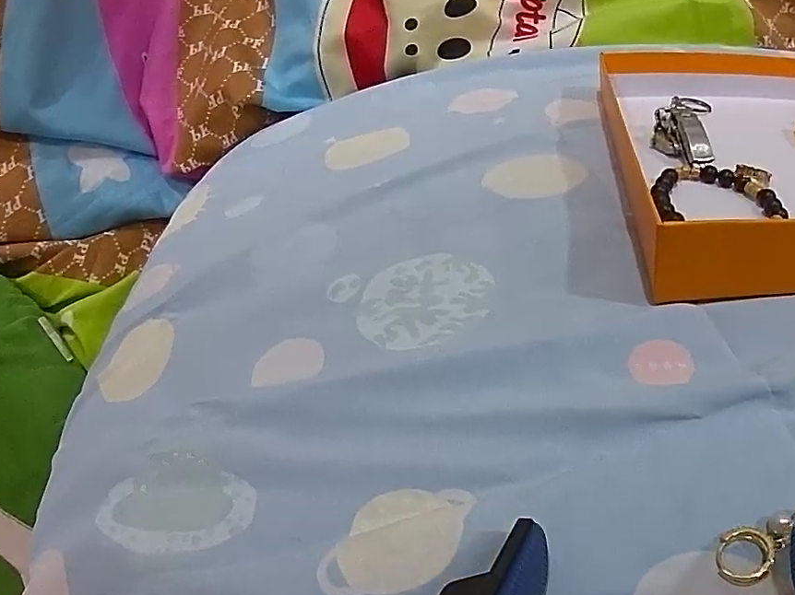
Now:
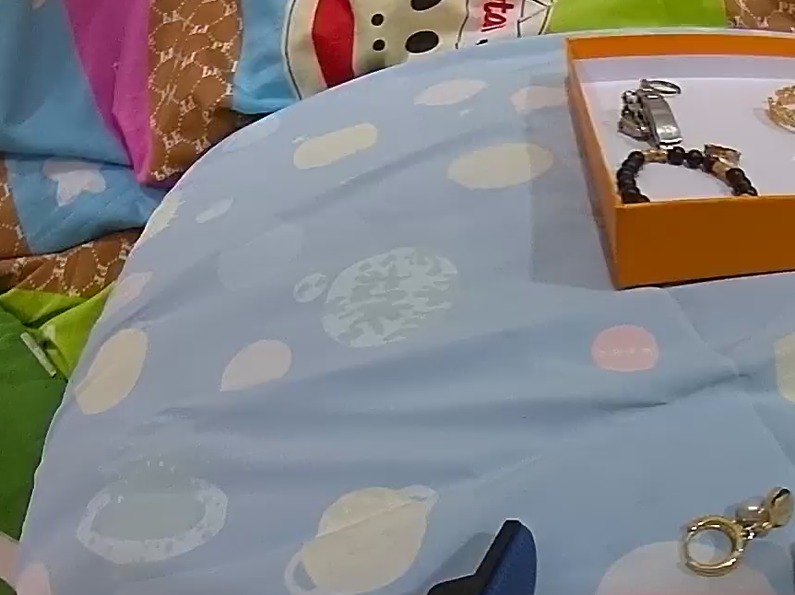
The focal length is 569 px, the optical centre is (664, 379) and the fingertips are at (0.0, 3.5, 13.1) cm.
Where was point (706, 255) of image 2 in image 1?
[738, 274]
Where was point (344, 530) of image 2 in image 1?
[378, 529]
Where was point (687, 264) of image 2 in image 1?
[721, 282]
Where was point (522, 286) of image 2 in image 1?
[558, 298]
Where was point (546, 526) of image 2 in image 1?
[578, 530]
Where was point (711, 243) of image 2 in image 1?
[743, 263]
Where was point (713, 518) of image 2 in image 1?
[745, 530]
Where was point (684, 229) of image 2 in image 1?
[718, 248]
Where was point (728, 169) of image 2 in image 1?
[759, 190]
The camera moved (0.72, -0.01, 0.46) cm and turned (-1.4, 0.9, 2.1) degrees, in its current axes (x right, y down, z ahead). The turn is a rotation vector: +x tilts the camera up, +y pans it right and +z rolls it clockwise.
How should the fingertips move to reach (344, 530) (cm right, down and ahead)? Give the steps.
Match in image 1: (378, 529)
Lens distortion: too large to triangulate
Depth ≈ 12.3 cm
Right of the camera ≈ -8.0 cm
Down from the camera ≈ 3.8 cm
Offset = (right, down, depth) - fingertips = (-8.0, 3.8, 12.3) - (0.0, 3.5, 13.1) = (-8.0, 0.3, -0.8) cm
Is that point where the fingertips would close? no
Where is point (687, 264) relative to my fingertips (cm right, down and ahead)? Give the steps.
Match in image 1: (721, 282)
Lens distortion: small
Corrected for the turn = (721, 282) rotated by (1.4, -0.9, -2.1) degrees = (708, 266)
Disparity in x = 708 - 687 = 21 px
Pixels from centre = 708 - 664 = 44 px
Depth = (focal length * move right - pixels from centre * move ahead) / disparity = (569 * 0.72 - 44 * 0.46) / 21 = (409.68 - 20.24) / 21 = 389.44 / 21 = 18.5 cm
Right of the camera = (x - centre x) * depth / focal length = (687 - 664) * 18.5 / 569 = 0.7 cm
Down from the camera = (y - centre y) * depth / focal length = (264 - 379) * 18.5 / 569 = -3.7 cm
Offset = (right, down, depth) - fingertips = (0.7, -3.7, 18.5) - (0.0, 3.5, 13.1) = (0.7, -7.2, 5.4) cm
Is that point where the fingertips would close? no
